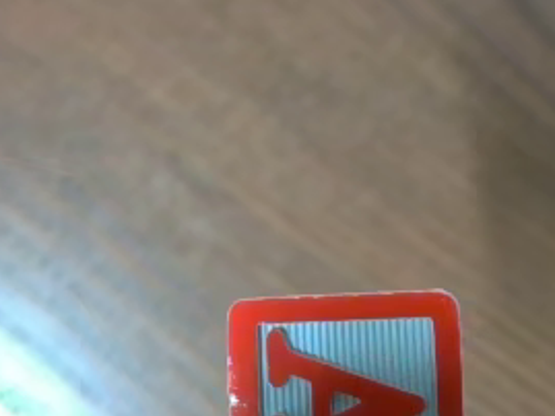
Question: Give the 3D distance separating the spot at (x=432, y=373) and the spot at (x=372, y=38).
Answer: 0.180 metres

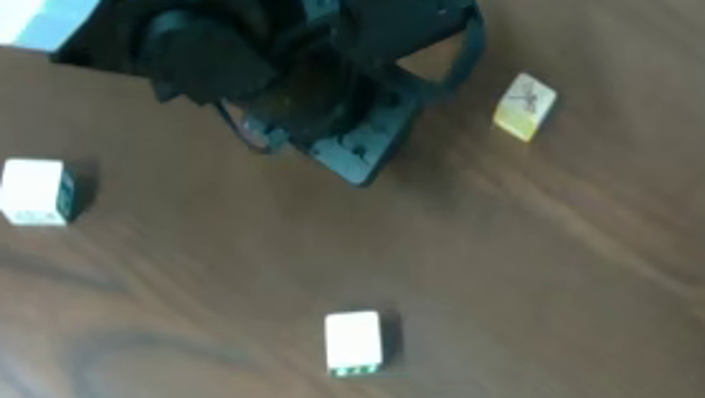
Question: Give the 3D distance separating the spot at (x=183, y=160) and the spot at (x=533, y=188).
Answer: 0.232 metres

